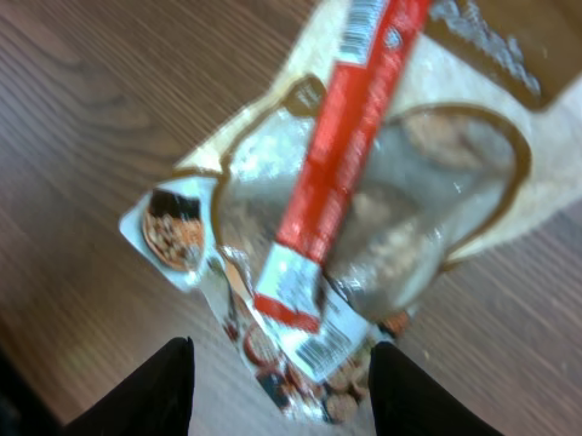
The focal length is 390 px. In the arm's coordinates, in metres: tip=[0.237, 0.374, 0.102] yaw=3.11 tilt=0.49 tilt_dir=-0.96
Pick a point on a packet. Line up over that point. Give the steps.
Packet: at (532, 113)
Going straight down, the gripper lands at: (341, 290)
Gap right in the image: about 0.072 m
Gap up in the image: about 0.072 m
Image right, in the arm's axes = (cos(yaw), sin(yaw)) = (cos(3.11), sin(3.11)) = (-1.000, 0.032)
Image up, in the arm's axes = (-sin(yaw), cos(yaw)) = (-0.032, -1.000)
Move = gap right * image right + gap up * image up = 0.072 * (-1.000, 0.032) + 0.072 * (-0.032, -1.000) = (-0.074, -0.070) m
New position = tip + move = (0.237, 0.374) + (-0.074, -0.070) = (0.163, 0.304) m
Length of the move = sqrt((-0.074)^2 + (-0.070)^2) = 0.102 m
Lined up already (within 0.02 m)? 0.102 >= 0.02, so no
